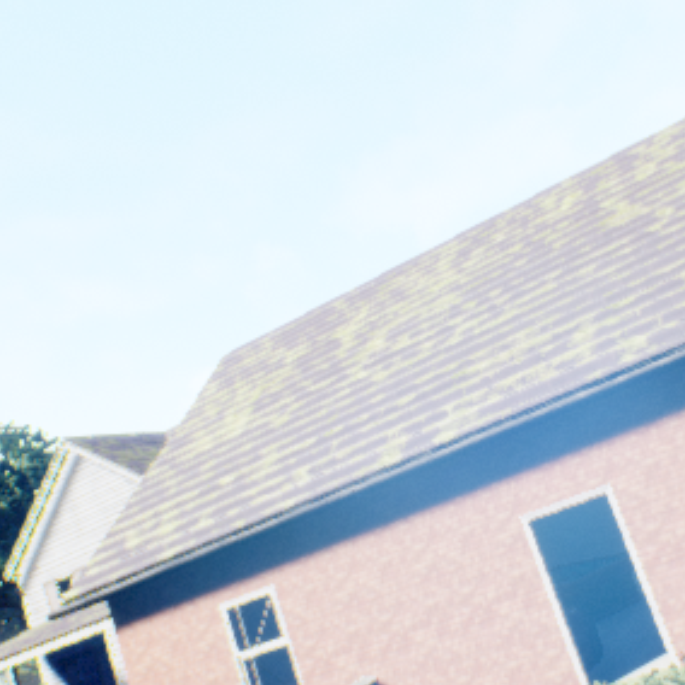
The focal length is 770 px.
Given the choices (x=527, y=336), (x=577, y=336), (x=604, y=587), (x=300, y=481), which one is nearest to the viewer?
(x=577, y=336)

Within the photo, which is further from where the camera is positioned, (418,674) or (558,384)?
(418,674)

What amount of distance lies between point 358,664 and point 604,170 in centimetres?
945

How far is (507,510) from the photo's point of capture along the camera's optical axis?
9.45m

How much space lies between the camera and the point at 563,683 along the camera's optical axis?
29.3 feet

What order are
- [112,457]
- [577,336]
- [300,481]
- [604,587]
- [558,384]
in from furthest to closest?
[112,457] → [604,587] → [300,481] → [577,336] → [558,384]

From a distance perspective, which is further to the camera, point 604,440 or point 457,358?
point 457,358

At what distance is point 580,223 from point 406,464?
5.37 m

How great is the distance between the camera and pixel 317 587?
35.8 ft

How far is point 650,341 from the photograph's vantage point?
8.58 meters

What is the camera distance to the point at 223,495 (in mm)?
12584

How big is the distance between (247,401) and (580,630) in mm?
7927

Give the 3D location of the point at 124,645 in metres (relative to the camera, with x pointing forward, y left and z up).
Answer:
(12.75, 3.23, -4.70)

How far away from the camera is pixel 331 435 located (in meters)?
11.9

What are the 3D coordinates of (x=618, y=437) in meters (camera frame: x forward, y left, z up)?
(8.74, -3.30, -1.15)

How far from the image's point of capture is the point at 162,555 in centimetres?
1218

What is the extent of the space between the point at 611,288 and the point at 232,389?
28.8ft

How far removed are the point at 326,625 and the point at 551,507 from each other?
3703mm

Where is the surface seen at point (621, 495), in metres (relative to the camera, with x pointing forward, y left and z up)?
(8.68, -3.32, -1.83)

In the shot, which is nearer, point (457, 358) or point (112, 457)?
point (457, 358)

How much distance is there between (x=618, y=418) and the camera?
8.75 metres

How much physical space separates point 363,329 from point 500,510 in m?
5.94

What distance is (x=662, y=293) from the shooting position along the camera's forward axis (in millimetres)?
9230
